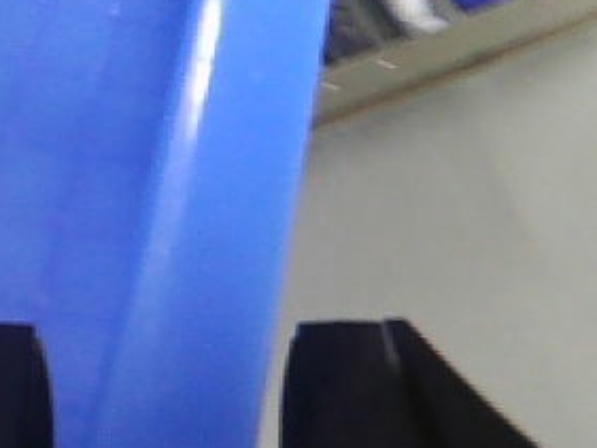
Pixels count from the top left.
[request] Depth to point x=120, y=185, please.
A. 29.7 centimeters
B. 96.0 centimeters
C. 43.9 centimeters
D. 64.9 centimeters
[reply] A. 29.7 centimeters
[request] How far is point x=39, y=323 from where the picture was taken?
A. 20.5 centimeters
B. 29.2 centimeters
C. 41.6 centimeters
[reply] B. 29.2 centimeters
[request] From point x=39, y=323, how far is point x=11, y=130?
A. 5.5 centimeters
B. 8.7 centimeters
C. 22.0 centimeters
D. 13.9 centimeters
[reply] A. 5.5 centimeters
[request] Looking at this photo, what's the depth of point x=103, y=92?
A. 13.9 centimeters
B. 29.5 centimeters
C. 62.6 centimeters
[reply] B. 29.5 centimeters
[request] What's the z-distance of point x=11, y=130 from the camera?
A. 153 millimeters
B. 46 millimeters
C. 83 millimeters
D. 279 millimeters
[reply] D. 279 millimeters
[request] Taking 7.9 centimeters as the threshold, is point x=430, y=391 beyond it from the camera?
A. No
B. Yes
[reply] B. Yes
